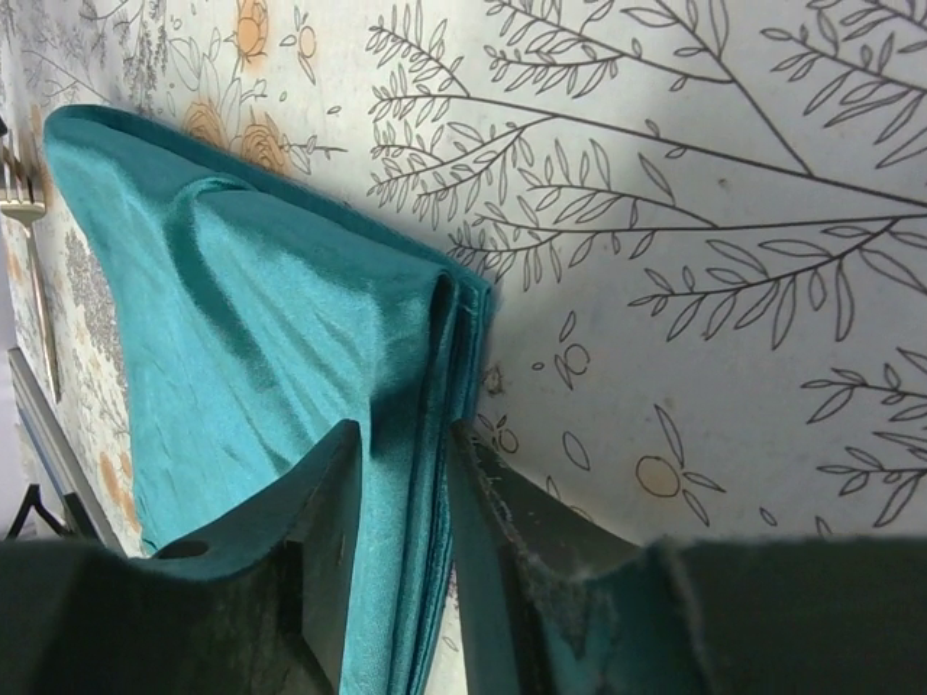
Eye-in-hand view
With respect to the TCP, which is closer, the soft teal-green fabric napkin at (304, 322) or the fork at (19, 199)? soft teal-green fabric napkin
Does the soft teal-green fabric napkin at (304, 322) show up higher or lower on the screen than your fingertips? higher
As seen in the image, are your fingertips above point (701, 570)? yes
